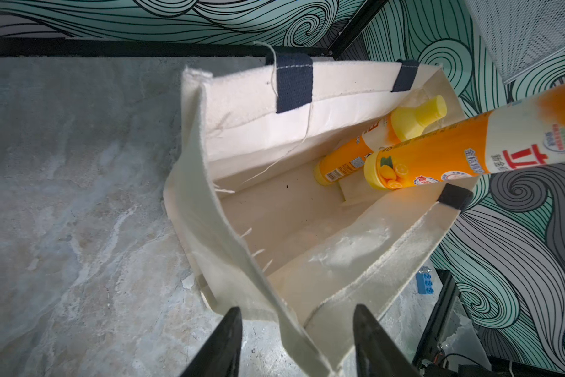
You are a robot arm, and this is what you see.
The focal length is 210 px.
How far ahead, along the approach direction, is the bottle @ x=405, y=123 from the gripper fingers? About 9.1 inches.
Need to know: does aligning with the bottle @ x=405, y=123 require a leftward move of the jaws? No.
